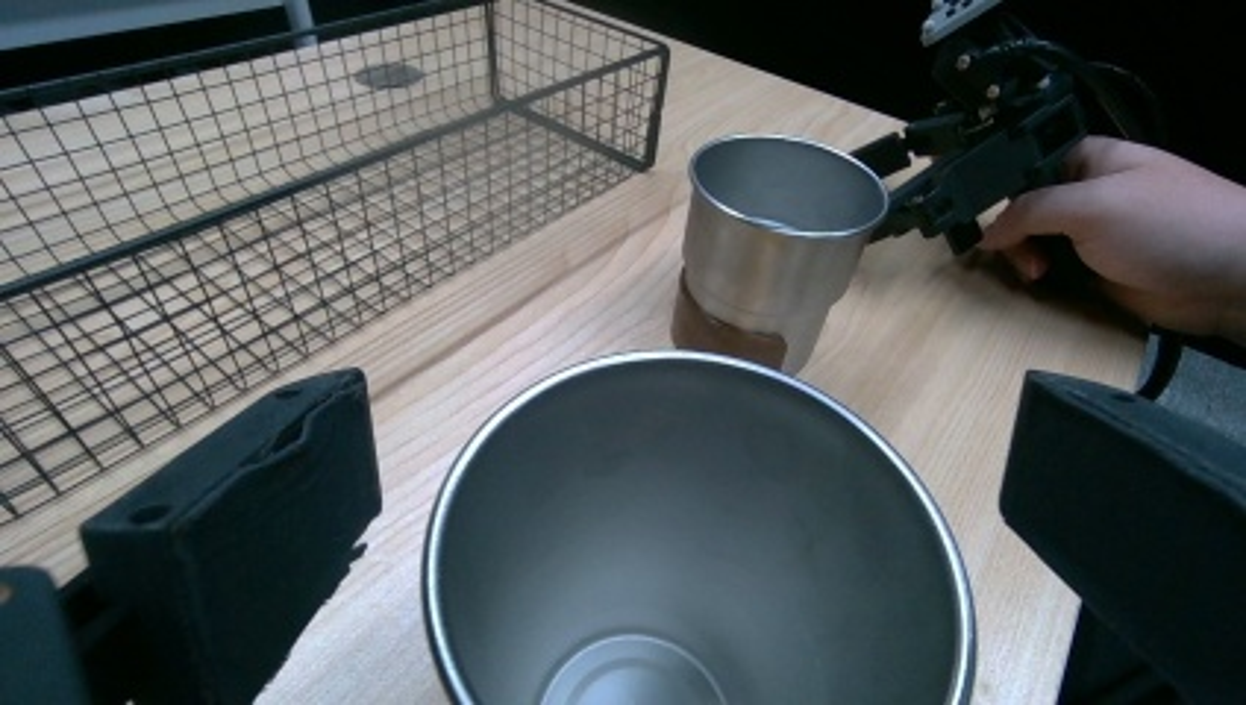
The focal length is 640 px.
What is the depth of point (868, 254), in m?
0.368
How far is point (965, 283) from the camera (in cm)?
35.7
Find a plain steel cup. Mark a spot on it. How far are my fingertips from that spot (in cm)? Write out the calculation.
Where the fingertips would meet: pixel (677, 395), depth ≈ 11.4 cm
Plain steel cup: pixel (689, 550), depth ≈ 16.7 cm
Ahead = object depth - fingertip depth = 16.7 - 11.4 = 5.3 cm
Right of the fingertips ≈ 0.8 cm
Down from the fingertips ≈ 4.4 cm
Total distance = sqrt(ahead^2 + right^2 + down^2) = sqrt(5.3^2 + 0.8^2 + 4.4^2) = 6.9 cm
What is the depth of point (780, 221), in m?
0.296
